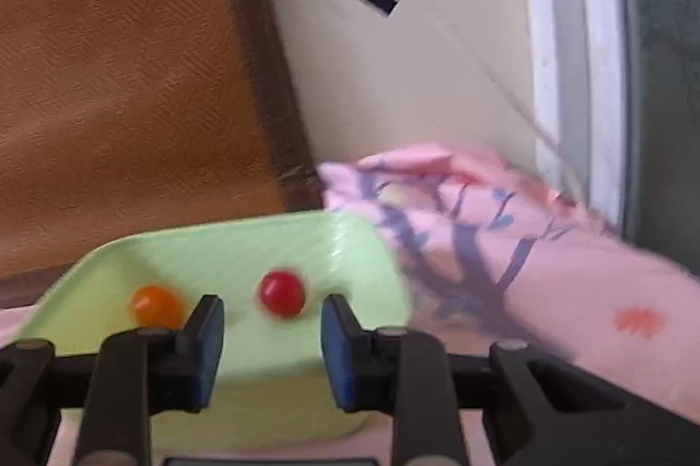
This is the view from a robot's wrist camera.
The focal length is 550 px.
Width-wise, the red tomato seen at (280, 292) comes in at 2.7 centimeters.
